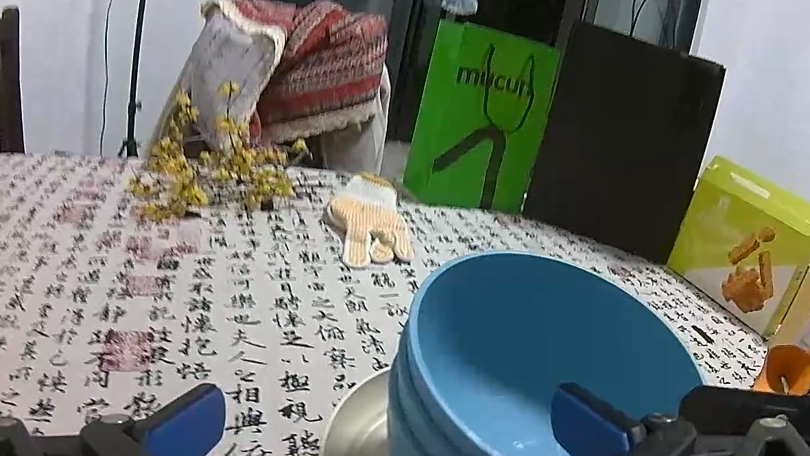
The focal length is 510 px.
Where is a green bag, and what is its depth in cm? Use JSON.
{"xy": [479, 116], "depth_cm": 73.0}
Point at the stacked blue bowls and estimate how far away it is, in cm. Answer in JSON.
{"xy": [538, 382], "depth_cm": 28.7}
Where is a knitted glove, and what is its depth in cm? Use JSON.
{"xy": [369, 220], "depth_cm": 62.0}
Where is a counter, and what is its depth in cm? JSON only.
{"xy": [51, 326], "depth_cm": 34.1}
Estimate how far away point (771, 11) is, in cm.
216.6
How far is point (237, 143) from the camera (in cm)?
61.4
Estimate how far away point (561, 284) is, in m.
0.279
